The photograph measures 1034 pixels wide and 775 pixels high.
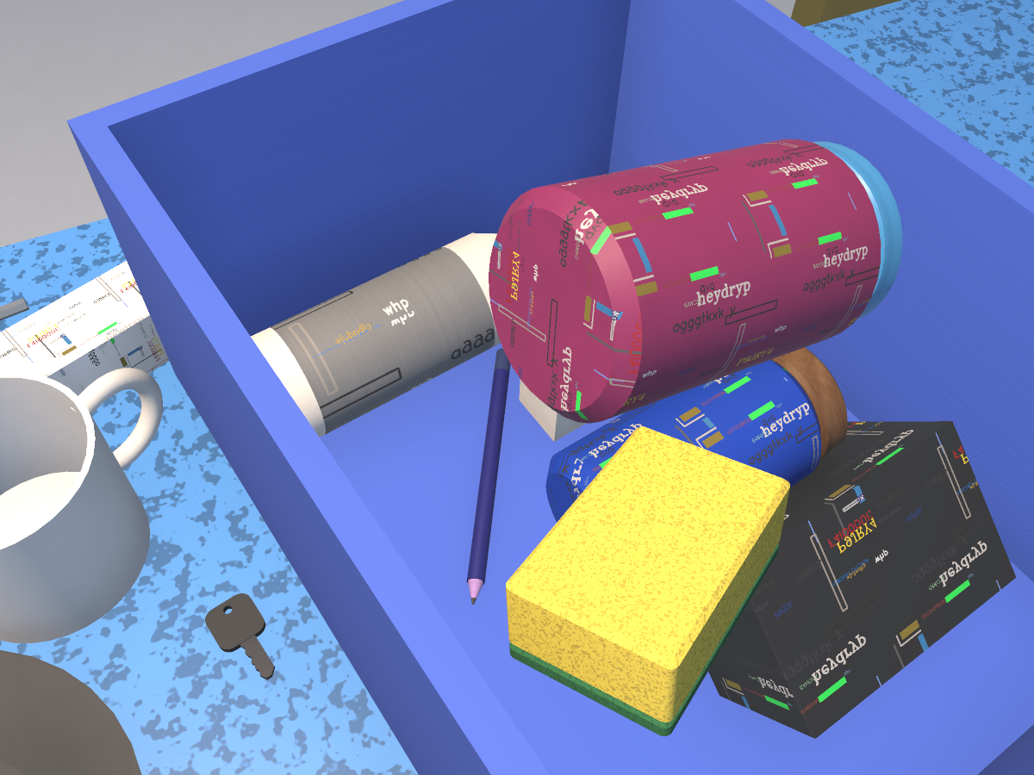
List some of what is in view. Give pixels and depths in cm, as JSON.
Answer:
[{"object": "bottle", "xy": [385, 334], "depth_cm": 47.7}, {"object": "mug", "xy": [90, 521], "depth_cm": 41.0}]

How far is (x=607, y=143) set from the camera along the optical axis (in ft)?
1.954

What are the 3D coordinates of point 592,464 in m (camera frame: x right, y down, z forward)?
(0.028, 0.029, 0.368)

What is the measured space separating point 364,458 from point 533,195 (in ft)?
0.711

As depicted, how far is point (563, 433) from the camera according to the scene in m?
0.506

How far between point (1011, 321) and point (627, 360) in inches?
7.86

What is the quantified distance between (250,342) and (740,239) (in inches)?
6.60

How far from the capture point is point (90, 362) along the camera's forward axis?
49.5 centimetres

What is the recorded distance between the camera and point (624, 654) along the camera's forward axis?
10.65 inches

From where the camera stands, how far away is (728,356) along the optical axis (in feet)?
1.107

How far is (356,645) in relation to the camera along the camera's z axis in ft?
1.256

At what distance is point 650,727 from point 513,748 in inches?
1.98

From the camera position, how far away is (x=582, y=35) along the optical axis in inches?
20.39

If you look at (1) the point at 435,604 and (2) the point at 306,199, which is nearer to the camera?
(1) the point at 435,604

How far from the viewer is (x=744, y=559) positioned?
29.2 centimetres

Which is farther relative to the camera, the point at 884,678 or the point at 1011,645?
the point at 1011,645

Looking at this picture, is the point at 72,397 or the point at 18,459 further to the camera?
the point at 18,459

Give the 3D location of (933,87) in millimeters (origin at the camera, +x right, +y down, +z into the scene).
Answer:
(298, -215, 698)
